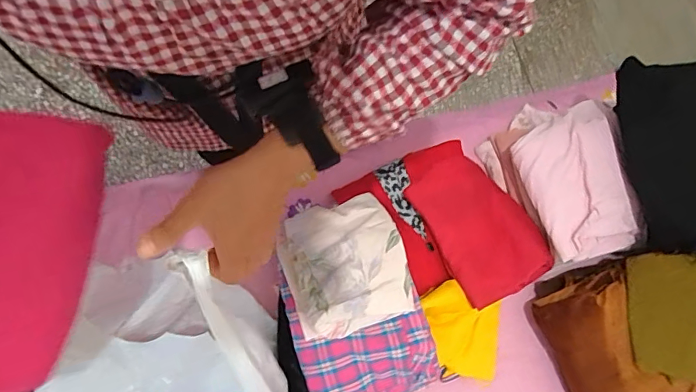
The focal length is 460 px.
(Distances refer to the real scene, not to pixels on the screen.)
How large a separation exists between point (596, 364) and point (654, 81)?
409mm

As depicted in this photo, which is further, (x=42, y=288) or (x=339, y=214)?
(x=339, y=214)

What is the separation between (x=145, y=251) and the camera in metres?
0.377

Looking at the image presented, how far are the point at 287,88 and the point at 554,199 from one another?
47.1cm

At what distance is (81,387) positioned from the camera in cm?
51.6

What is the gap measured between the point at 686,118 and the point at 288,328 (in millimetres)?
625

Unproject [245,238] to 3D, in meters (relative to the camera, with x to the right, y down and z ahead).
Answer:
(-0.085, 0.035, 0.383)

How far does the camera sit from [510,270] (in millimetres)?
690

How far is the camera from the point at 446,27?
336 mm

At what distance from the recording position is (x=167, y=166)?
1323mm

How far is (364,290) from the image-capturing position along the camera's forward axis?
2.024ft

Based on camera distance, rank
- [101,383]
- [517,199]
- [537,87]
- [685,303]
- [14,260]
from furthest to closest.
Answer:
[537,87]
[517,199]
[685,303]
[101,383]
[14,260]

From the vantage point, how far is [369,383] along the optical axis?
637mm

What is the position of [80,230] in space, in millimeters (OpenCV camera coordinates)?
(-219, 28, 376)

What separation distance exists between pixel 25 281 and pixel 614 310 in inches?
27.73

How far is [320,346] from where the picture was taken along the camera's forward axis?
2.063 feet

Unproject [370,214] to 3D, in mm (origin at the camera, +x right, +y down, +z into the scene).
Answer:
(33, 28, 668)

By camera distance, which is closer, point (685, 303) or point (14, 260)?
point (14, 260)

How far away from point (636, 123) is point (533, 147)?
0.142 meters

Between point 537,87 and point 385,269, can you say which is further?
point 537,87

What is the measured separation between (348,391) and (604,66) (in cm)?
131.9

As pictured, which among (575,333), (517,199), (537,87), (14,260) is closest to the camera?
(14,260)

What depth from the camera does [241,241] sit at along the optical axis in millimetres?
386
